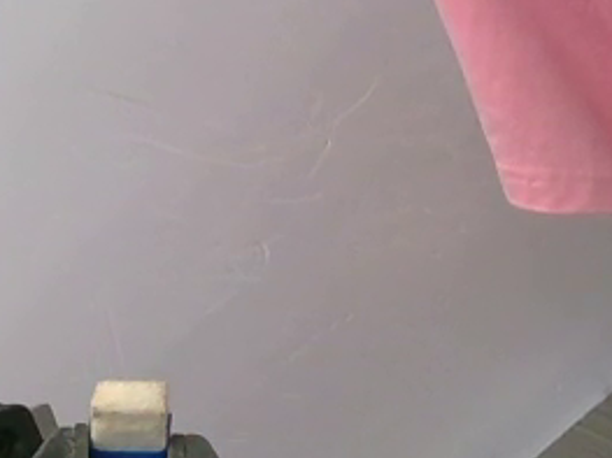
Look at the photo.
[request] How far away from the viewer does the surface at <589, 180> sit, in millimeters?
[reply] 466 mm.
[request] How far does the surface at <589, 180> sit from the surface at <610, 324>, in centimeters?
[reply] 38.8 cm.
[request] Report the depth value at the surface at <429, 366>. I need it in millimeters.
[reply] 781 mm.
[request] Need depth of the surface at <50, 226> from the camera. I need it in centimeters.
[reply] 68.1 cm.
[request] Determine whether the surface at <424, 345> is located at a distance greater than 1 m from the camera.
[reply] No.
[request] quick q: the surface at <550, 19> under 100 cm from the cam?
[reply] Yes.
